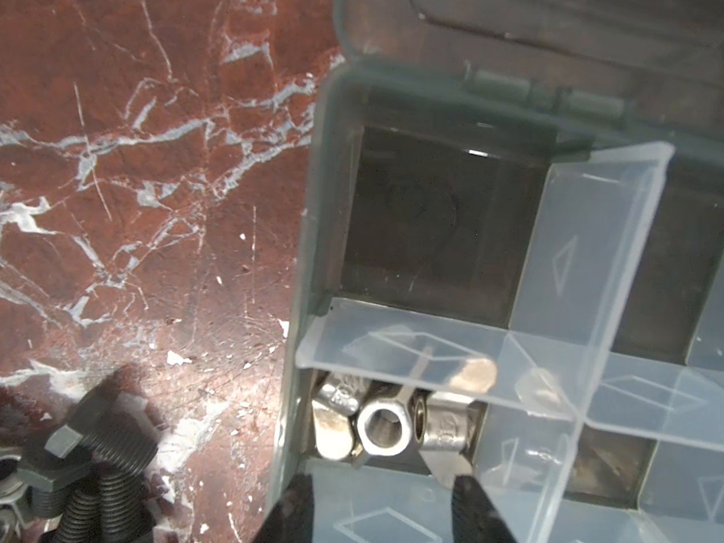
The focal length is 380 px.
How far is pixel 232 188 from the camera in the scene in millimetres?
143

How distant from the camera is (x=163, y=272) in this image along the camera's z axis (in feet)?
0.494

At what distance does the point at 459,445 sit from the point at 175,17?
0.560ft

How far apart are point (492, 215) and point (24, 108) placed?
168 mm

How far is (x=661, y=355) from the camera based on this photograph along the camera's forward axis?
0.147 meters

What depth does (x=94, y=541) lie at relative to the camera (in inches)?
6.31

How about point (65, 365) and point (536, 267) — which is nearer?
point (536, 267)

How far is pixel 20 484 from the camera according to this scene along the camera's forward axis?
6.12 inches

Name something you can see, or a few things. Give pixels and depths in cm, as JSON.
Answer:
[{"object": "silver nut", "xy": [383, 430], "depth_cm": 13.5}]

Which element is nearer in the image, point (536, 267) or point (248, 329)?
point (536, 267)

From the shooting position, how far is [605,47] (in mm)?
127

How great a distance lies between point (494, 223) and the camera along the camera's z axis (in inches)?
5.44

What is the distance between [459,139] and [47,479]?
187 millimetres

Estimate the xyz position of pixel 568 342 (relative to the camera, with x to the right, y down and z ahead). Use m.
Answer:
(0.056, 0.018, 0.102)

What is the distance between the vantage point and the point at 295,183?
0.142m

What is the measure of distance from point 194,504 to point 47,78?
0.165m

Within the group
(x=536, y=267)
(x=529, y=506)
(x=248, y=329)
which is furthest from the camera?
(x=248, y=329)

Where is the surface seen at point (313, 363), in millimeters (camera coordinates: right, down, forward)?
(-11, 20, 92)
